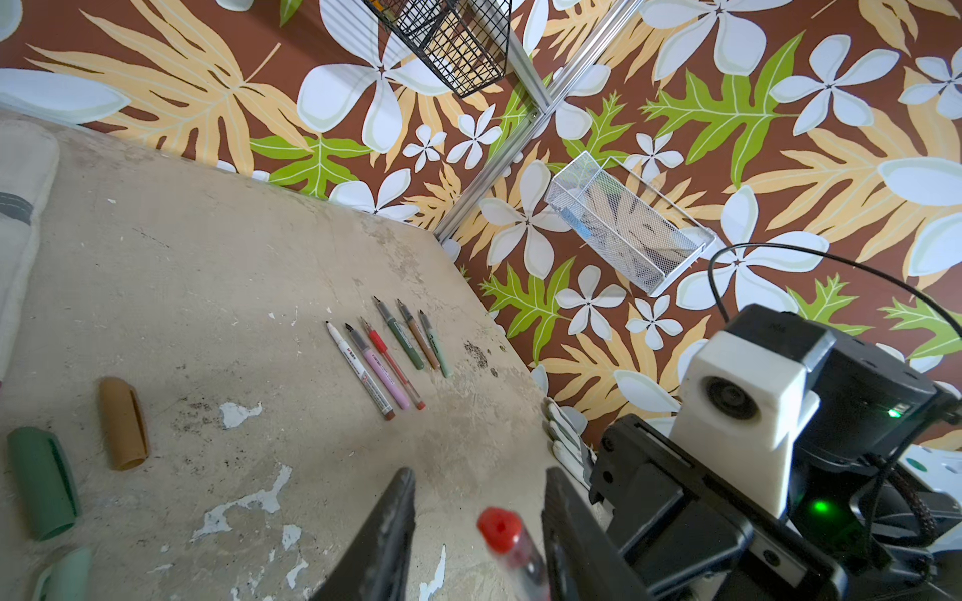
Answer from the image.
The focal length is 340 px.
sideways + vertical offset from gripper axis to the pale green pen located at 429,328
7.9 centimeters to the left and 19.6 centimeters down
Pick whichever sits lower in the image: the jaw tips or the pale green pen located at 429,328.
the jaw tips
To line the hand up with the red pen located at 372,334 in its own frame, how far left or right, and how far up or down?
13.6 centimeters to the left and 14.7 centimeters down
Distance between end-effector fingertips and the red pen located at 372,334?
36.3 centimeters
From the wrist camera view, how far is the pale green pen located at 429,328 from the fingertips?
44.7 centimeters
